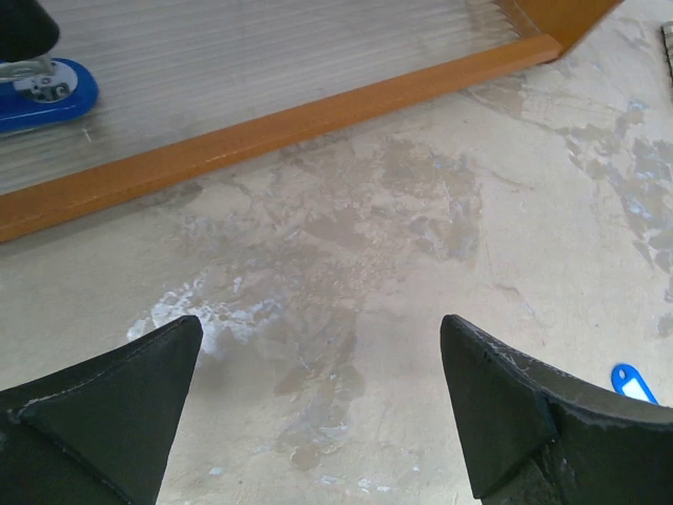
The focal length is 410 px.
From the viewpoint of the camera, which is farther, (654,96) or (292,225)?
(654,96)

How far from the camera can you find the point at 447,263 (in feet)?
0.85

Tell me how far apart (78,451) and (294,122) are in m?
0.20

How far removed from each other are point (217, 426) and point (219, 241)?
9.7 cm

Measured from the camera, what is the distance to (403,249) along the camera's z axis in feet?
0.84

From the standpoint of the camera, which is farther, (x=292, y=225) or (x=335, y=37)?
(x=335, y=37)

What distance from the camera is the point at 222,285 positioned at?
0.22 meters

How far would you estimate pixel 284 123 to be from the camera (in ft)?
0.77

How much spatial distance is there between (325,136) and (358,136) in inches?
0.88

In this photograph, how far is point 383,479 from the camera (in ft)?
0.70

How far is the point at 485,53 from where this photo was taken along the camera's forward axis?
0.29m

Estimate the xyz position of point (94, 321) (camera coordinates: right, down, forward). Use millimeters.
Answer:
(-124, 33, 202)

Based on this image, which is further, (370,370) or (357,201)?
(357,201)

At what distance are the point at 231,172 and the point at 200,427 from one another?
0.462 feet

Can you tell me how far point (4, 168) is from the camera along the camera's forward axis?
21.0cm

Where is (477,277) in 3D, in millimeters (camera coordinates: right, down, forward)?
(87, 14, 262)

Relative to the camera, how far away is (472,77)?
0.28 meters
